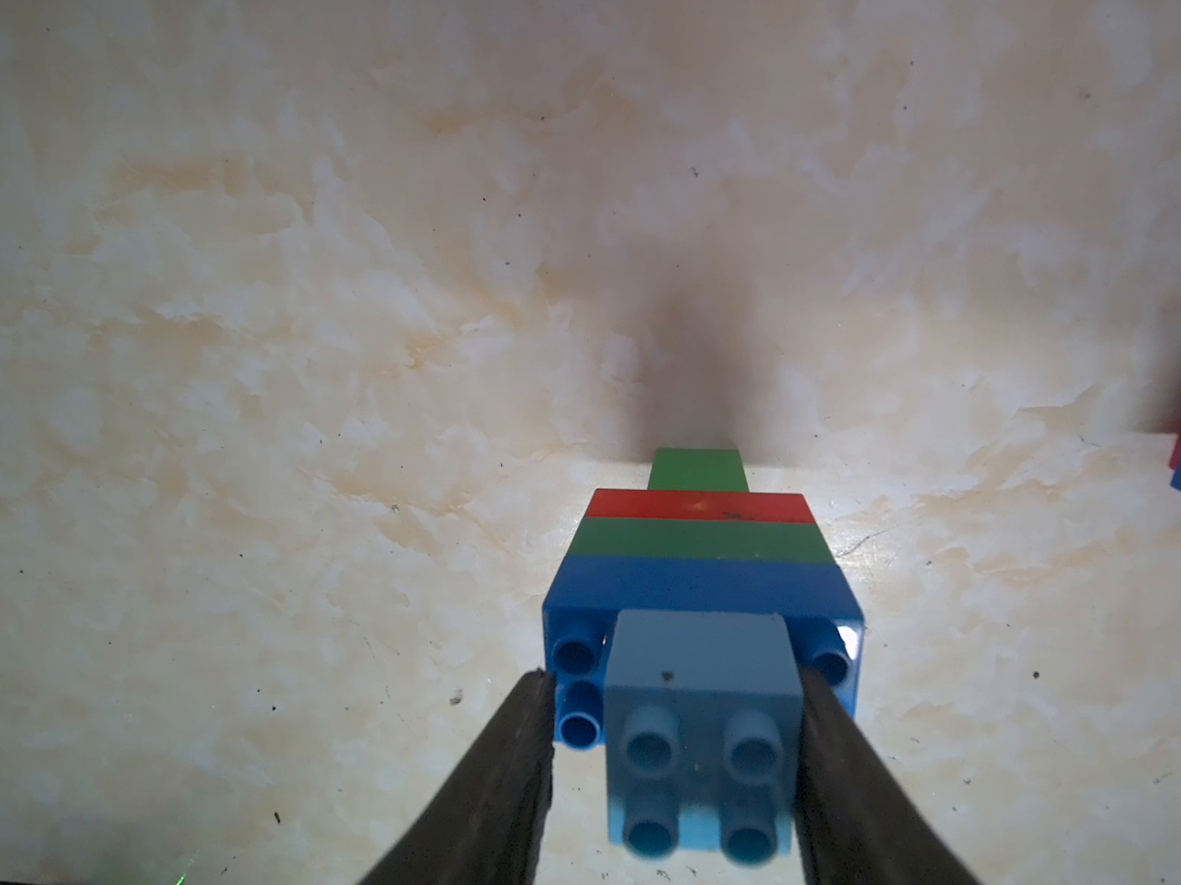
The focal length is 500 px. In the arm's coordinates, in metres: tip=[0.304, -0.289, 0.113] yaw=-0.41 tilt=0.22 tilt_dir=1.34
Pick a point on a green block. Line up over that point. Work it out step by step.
Green block: pixel (638, 538)
Where the gripper would land: (659, 707)
Offset right in the image ≈ -0.007 m
Offset up in the image ≈ 0.016 m
Image right, in the arm's axes = (cos(yaw), sin(yaw)) = (cos(-0.41), sin(-0.41)) = (0.917, -0.399)
Image up, in the arm's axes = (-sin(yaw), cos(yaw)) = (0.399, 0.917)
Move = offset right × image right + offset up × image up = -0.007 × (0.917, -0.399) + 0.016 × (0.399, 0.917) = (0.000, 0.017) m
New position = tip + move = (0.304, -0.289) + (0.000, 0.017) = (0.304, -0.272) m
Distance to move = √(0.000² + 0.017²) = 0.017 m
Already lined up (within 0.02 m)? 0.017 < 0.02, so yes
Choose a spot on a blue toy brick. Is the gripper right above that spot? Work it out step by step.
Blue toy brick: pixel (703, 681)
Where the gripper would land: (659, 707)
Offset right in the image ≈ 0.007 m
Offset up in the image ≈ 0.014 m
Image right, in the arm's axes = (cos(yaw), sin(yaw)) = (cos(-0.41), sin(-0.41)) = (0.917, -0.399)
Image up, in the arm's axes = (-sin(yaw), cos(yaw)) = (0.399, 0.917)
Move = offset right × image right + offset up × image up = 0.007 × (0.917, -0.399) + 0.014 × (0.399, 0.917) = (0.012, 0.010) m
New position = tip + move = (0.304, -0.289) + (0.012, 0.010) = (0.316, -0.279) m
Distance to move = √(0.012² + 0.010²) = 0.016 m
Lined up (within 0.02 m)? 0.016 < 0.02, so yes
